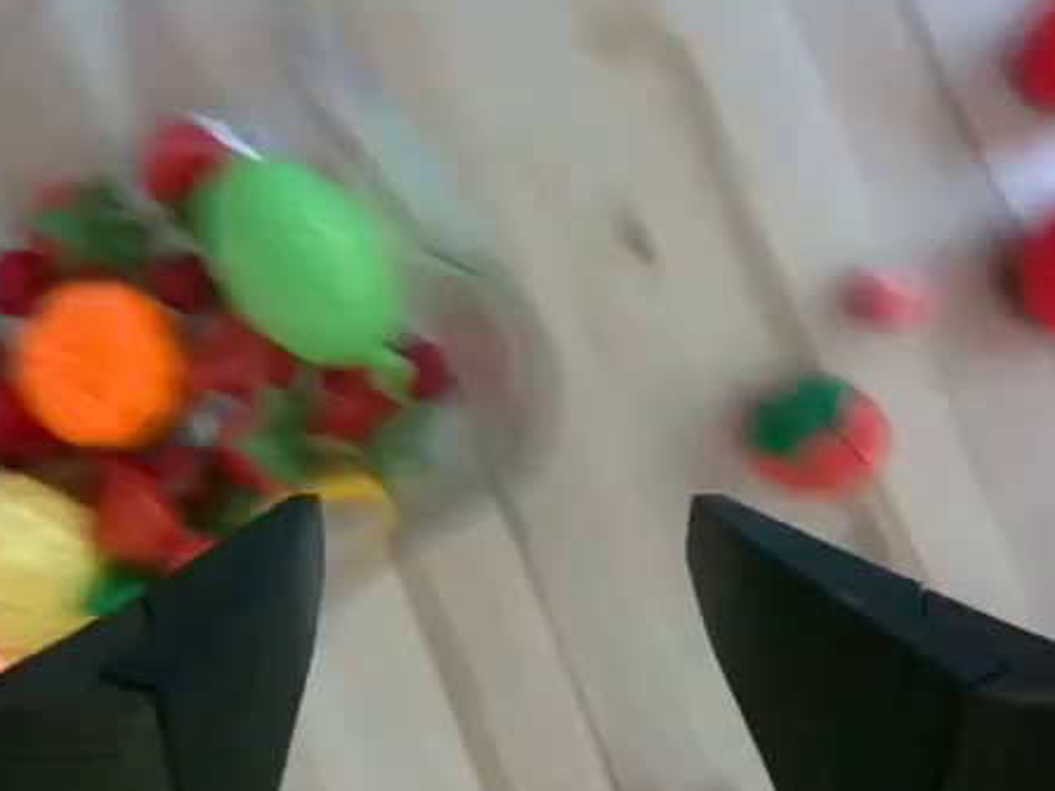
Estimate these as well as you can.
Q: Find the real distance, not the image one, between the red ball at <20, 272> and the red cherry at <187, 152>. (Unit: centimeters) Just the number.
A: 6.6
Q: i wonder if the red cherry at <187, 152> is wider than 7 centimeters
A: No
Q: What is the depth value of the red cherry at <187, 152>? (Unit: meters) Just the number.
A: 0.248
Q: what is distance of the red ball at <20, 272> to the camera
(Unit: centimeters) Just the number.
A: 24.5
